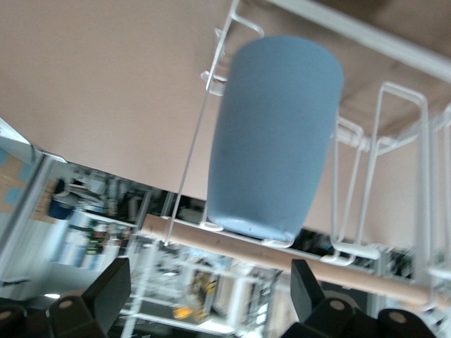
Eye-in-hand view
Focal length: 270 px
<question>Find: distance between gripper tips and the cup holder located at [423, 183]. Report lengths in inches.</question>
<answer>7.6in.</answer>
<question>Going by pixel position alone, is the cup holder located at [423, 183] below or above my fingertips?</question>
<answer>Above.</answer>
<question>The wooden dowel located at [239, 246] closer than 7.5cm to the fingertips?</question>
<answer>Yes.</answer>
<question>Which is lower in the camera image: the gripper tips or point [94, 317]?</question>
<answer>Point [94, 317].</answer>
